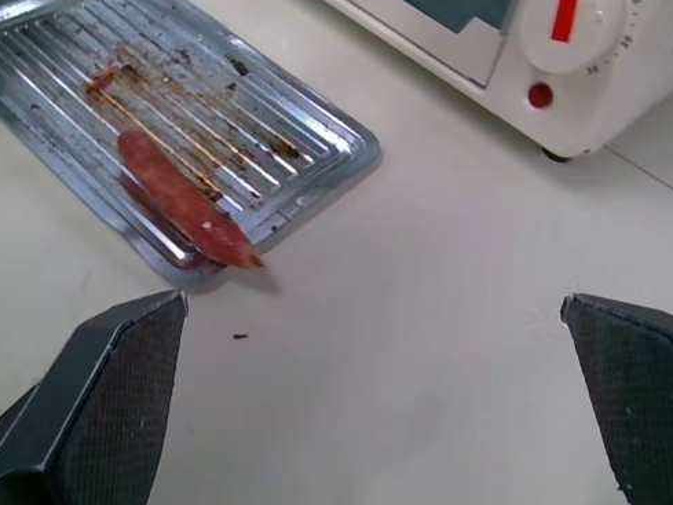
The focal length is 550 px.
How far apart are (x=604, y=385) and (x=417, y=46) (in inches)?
10.26

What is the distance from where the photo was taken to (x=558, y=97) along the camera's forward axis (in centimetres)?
27.8

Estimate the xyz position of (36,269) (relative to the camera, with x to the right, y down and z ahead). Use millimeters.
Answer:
(-127, 7, 221)

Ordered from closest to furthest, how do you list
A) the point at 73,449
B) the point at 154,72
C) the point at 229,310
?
1. the point at 73,449
2. the point at 229,310
3. the point at 154,72

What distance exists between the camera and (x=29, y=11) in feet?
1.061

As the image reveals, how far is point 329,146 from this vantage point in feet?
0.976

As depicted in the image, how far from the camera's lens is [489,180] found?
1.008ft

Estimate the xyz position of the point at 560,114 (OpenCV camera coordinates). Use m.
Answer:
(0.112, -0.069, 0.282)

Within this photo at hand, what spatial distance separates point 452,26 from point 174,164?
16.3 centimetres

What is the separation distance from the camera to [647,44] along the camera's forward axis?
258 millimetres

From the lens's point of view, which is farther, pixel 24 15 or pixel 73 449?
pixel 24 15

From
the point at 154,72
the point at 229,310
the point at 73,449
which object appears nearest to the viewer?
the point at 73,449

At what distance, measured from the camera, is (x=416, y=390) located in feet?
0.698

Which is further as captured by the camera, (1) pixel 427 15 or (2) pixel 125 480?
(1) pixel 427 15

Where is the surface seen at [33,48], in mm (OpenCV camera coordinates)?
(-176, -119, 306)

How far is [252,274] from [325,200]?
0.197 feet

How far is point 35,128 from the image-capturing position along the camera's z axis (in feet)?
0.884

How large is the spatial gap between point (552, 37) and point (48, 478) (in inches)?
10.17

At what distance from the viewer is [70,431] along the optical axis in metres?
0.058

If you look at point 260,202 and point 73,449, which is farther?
point 260,202

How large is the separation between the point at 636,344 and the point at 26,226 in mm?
239

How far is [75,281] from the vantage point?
221 millimetres
